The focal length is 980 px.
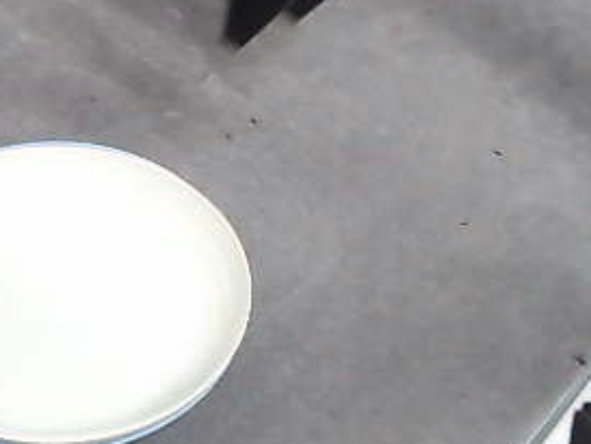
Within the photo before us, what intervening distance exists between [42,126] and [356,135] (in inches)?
8.10

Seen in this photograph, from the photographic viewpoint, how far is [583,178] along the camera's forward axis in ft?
2.215

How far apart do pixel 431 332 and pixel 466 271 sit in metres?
0.053

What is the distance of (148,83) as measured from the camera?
65.2 centimetres

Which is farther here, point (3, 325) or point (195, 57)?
point (195, 57)

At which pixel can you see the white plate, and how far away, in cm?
[48,293], 52.4 cm

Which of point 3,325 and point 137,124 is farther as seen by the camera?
point 137,124

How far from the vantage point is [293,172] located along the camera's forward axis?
2.052 ft

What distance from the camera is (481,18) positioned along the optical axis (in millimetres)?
772

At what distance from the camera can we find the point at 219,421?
19.91 inches

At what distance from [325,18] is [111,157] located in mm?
229

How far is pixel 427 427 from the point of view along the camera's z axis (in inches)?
20.76

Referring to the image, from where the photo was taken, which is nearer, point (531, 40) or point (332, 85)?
point (332, 85)

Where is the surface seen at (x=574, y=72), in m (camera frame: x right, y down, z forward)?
(0.206, -0.111, 0.748)

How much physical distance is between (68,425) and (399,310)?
20.2 centimetres

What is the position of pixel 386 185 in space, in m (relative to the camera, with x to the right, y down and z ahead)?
(0.058, -0.024, 0.635)

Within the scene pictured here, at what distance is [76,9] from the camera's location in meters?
0.687

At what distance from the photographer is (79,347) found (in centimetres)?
50.8
